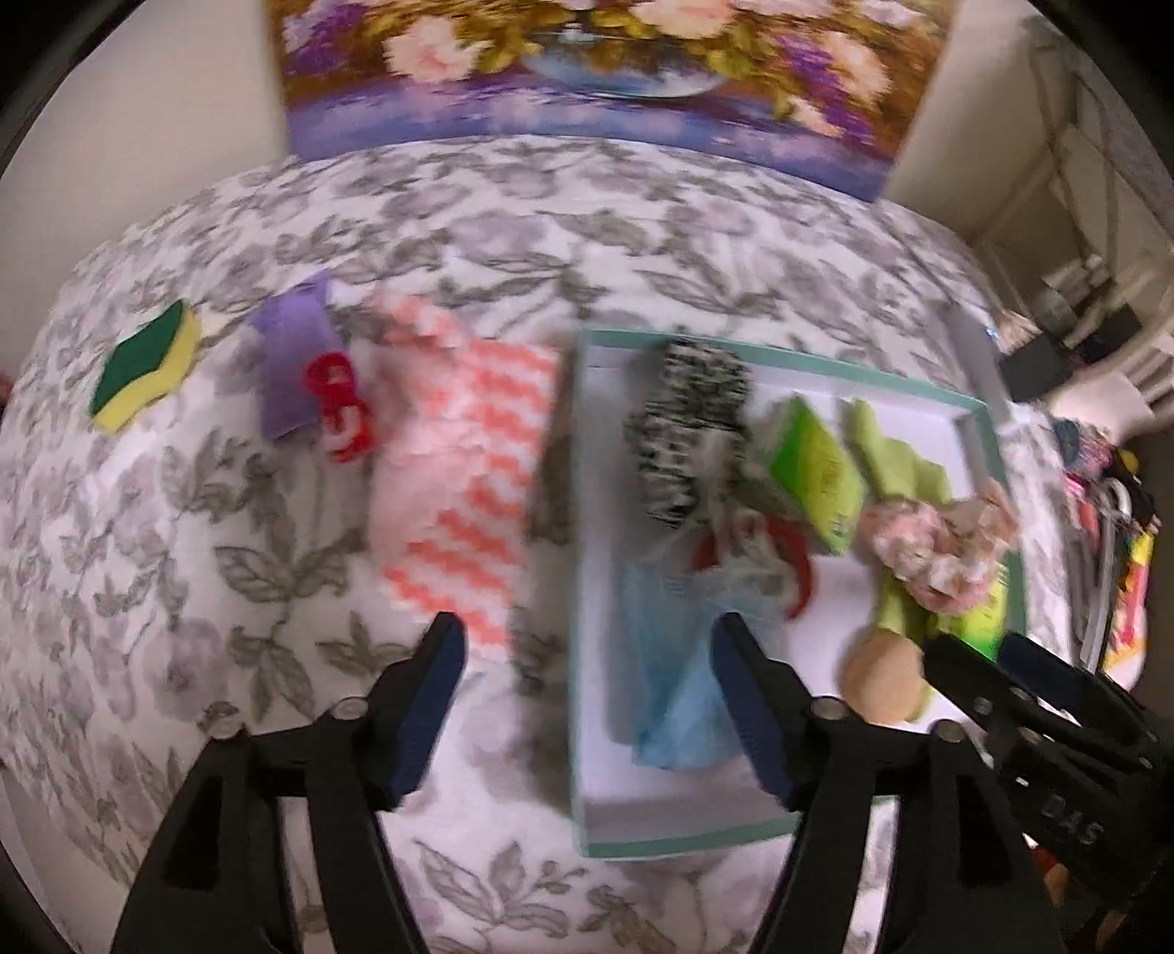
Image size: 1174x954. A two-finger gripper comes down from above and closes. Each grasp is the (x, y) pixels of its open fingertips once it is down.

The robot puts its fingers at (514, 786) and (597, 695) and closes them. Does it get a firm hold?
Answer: No

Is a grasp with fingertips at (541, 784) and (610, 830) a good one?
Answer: No

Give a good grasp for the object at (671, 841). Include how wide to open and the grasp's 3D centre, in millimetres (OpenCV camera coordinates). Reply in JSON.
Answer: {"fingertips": [[543, 832], [610, 783]], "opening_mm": 38, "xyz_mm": [-4, 130, 161]}

